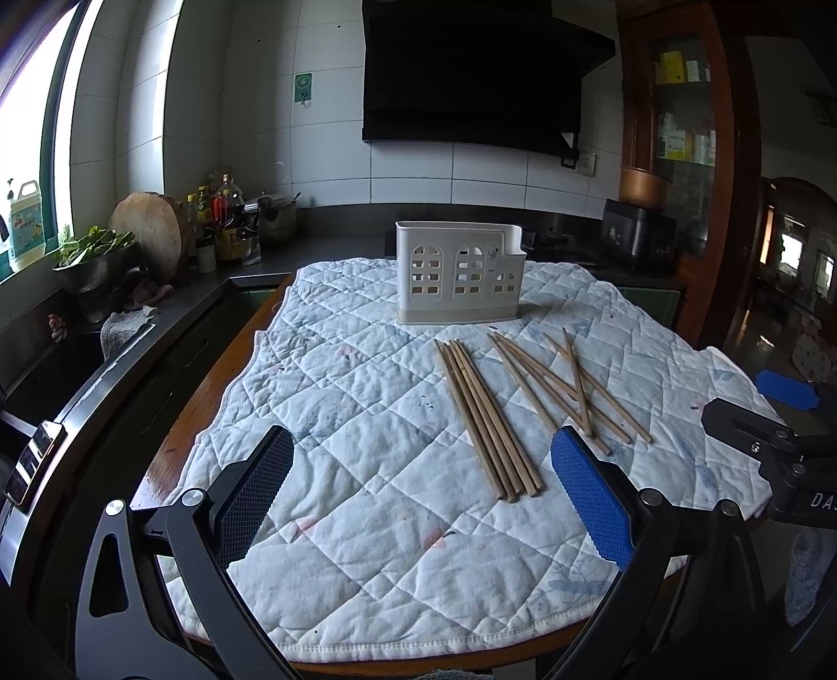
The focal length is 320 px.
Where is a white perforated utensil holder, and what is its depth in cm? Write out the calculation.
Position in the image: (460, 272)
Opposite edges: (460, 222), (460, 323)
Apparent size = 323 − 222 = 101 px
True size ≈ 14.9 cm
Depth = focal length × true size / apparent size = 320 × 14.9 / 101 = 47.2 cm
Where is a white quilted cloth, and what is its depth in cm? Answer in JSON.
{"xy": [385, 548], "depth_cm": 18.3}
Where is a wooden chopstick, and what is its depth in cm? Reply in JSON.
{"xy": [454, 388], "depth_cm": 33.7}
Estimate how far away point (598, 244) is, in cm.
128.2
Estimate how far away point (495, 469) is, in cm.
24.2
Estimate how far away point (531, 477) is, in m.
0.232
